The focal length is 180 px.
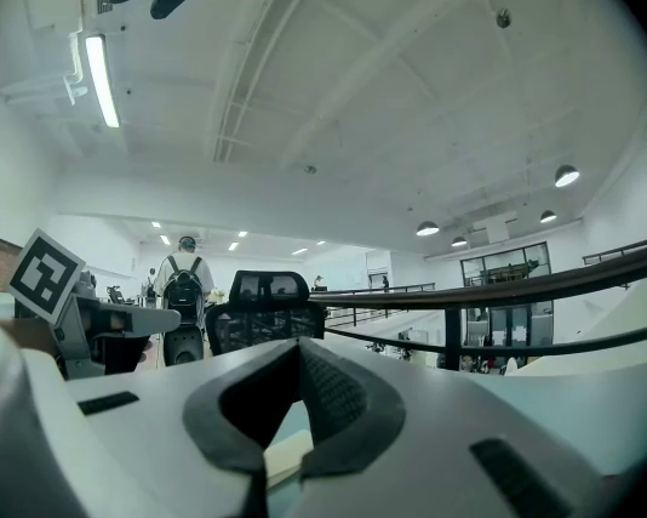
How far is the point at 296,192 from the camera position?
338.1cm

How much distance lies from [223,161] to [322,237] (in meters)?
2.348

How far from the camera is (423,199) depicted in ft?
14.385

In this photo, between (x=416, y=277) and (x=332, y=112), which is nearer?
(x=332, y=112)

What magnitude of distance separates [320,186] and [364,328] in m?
3.231

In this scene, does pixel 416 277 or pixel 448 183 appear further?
pixel 416 277

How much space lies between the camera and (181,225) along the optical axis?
2295mm

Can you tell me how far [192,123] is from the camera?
1.768 meters

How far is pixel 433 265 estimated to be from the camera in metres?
5.957

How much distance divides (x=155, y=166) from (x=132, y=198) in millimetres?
638

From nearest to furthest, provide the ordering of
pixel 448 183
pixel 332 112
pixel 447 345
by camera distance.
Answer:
1. pixel 447 345
2. pixel 332 112
3. pixel 448 183

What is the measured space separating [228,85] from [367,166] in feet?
9.041

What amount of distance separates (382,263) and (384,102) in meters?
4.053

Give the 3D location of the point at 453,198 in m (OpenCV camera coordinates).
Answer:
(3.514, -1.560, 4.296)

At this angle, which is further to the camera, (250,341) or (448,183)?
(448,183)

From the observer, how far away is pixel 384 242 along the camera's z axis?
4.691 meters

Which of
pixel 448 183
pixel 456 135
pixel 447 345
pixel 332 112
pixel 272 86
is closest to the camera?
pixel 447 345

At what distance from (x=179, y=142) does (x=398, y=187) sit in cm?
441.5

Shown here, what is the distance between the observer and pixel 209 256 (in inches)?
177.50

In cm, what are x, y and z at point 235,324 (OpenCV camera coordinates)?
(-33.1, 25.6, 63.3)

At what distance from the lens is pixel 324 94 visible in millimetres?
1894

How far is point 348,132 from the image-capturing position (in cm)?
257.8

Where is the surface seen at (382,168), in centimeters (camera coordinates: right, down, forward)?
(121.4, -180.5, 340.1)
